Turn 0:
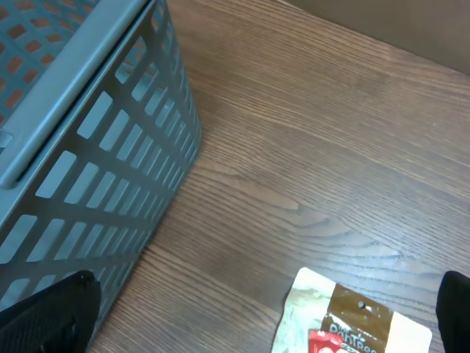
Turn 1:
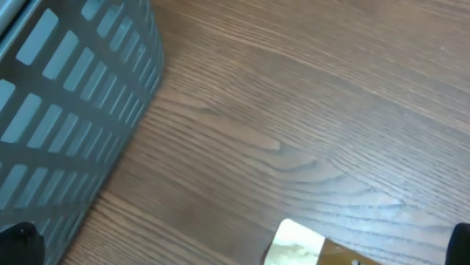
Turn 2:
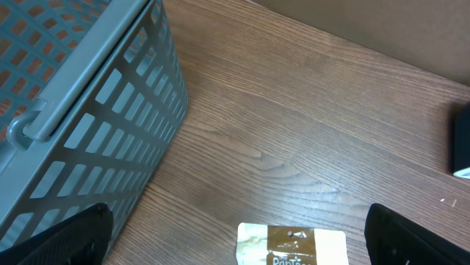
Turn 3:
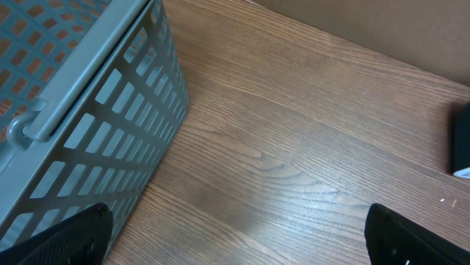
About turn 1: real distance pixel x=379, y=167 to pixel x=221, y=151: 16 cm
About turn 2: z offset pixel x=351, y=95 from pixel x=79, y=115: 27 cm
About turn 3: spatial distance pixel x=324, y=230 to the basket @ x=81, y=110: 35 cm
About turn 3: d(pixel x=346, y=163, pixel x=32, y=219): 38 cm
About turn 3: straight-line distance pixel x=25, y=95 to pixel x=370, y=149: 54 cm
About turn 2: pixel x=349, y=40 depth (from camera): 43 cm
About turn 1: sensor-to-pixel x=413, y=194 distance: 37 cm
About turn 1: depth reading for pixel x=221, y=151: 39 cm
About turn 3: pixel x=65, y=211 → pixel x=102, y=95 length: 9 cm
